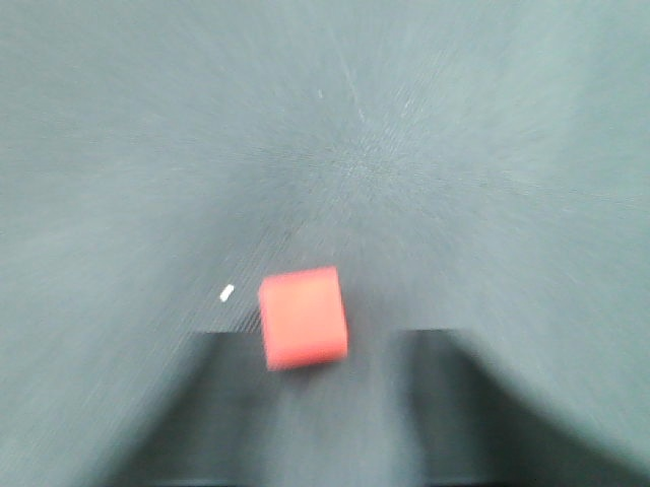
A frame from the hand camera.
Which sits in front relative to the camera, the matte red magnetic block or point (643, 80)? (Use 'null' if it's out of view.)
the matte red magnetic block

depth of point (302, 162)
approx. 11.7 inches

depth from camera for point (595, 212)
approx. 11.4 inches

